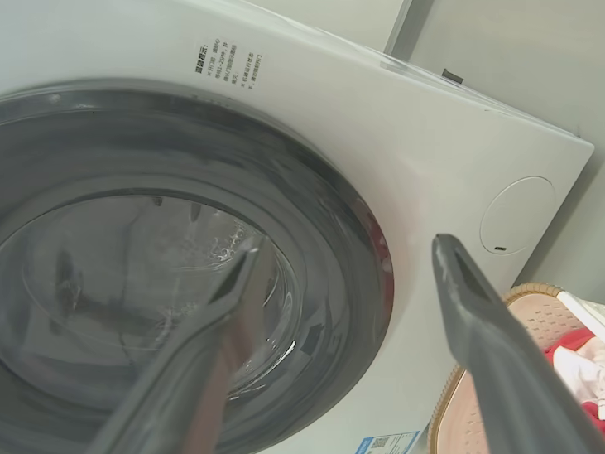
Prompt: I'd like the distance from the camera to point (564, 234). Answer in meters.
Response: About 0.509 meters.

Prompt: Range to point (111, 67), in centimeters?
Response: Approximately 33.6 centimeters.

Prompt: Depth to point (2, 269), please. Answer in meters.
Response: It's roughly 0.400 meters from the lens.

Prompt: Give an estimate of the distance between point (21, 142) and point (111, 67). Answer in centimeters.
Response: 8.4 centimeters or so.

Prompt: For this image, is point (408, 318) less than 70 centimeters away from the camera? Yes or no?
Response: yes

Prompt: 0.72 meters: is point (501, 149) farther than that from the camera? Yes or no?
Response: no

